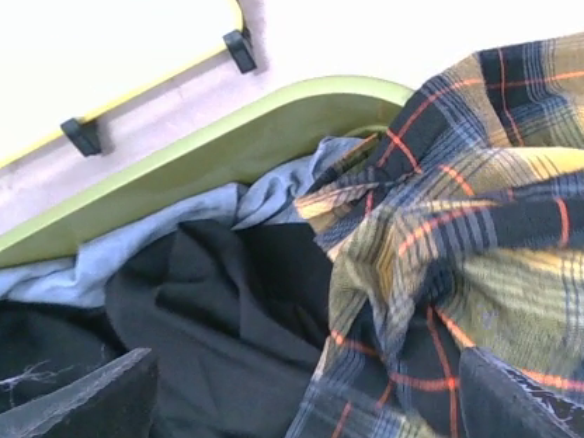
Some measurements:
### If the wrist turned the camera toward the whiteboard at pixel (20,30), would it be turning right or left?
left

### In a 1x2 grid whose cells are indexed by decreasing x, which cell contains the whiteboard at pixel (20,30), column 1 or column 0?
column 1

